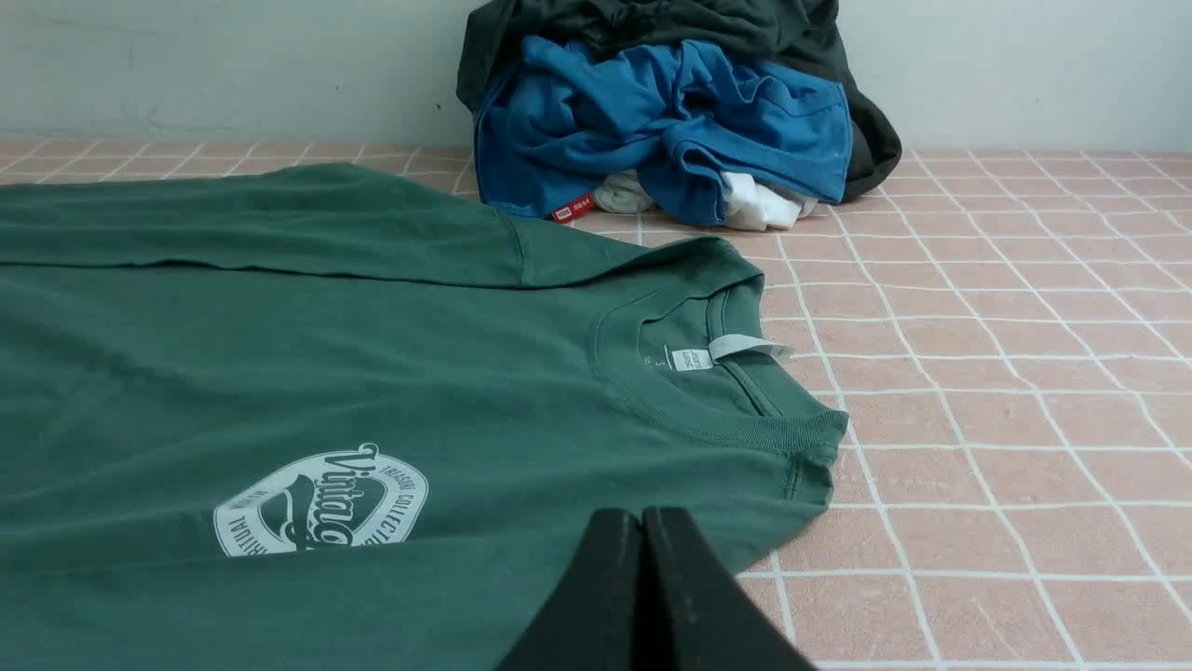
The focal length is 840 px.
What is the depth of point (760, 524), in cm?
34.3
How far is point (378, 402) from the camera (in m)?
0.414
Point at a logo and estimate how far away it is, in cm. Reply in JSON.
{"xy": [345, 497], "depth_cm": 35.9}
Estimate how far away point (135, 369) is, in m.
0.431
